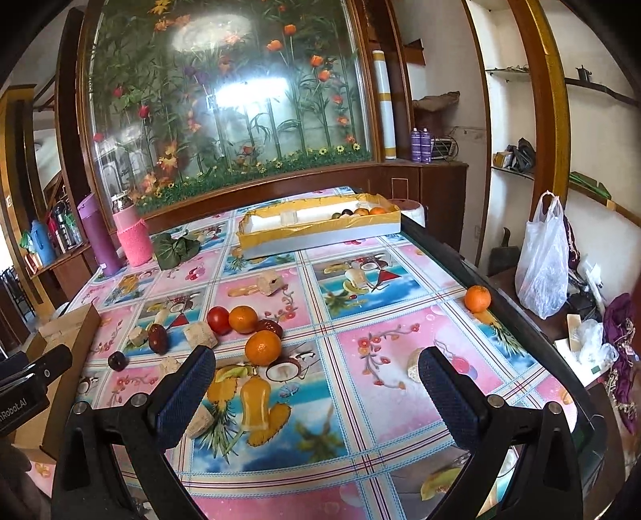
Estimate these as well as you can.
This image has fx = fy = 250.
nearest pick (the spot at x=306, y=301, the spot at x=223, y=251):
the spot at x=306, y=301
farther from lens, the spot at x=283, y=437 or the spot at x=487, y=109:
the spot at x=487, y=109
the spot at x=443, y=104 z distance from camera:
113.8 cm
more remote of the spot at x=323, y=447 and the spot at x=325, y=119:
the spot at x=325, y=119
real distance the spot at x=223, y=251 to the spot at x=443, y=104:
159.7 cm
